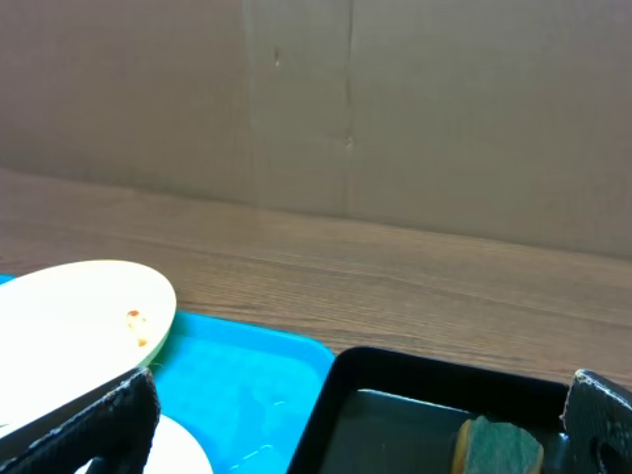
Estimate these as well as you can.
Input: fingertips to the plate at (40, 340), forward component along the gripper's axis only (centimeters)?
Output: 22.3 centimeters
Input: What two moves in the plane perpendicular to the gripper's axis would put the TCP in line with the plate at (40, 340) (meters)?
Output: Left: 0.280 meters, down: 0.165 meters
